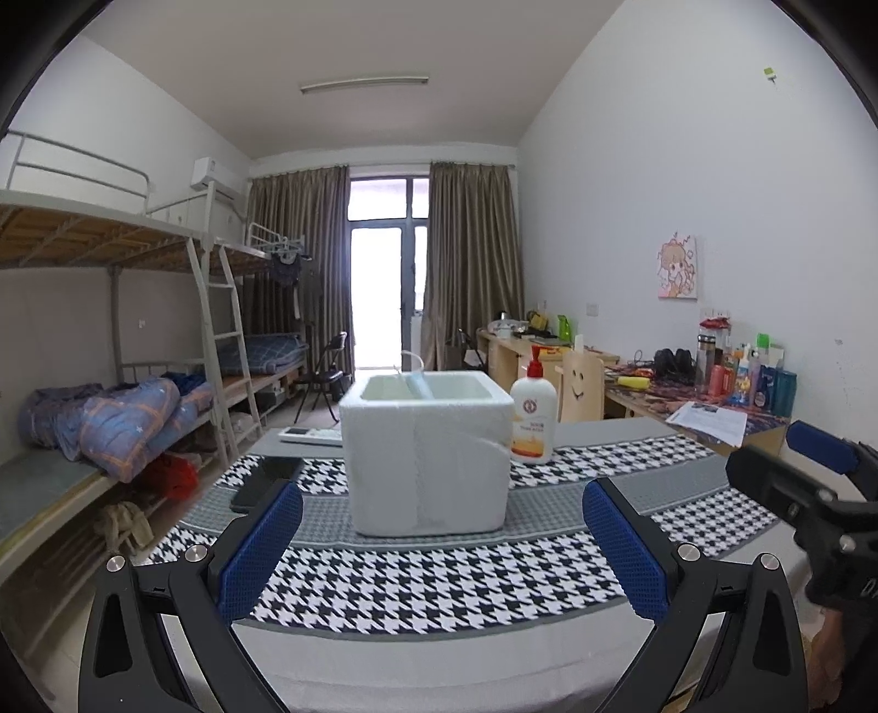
The estimated width of the foam box at x=428, y=455 is 0.17 m.
Checking the foam box at x=428, y=455 against the desk at x=440, y=647, the farther from the camera turns out to be the foam box.
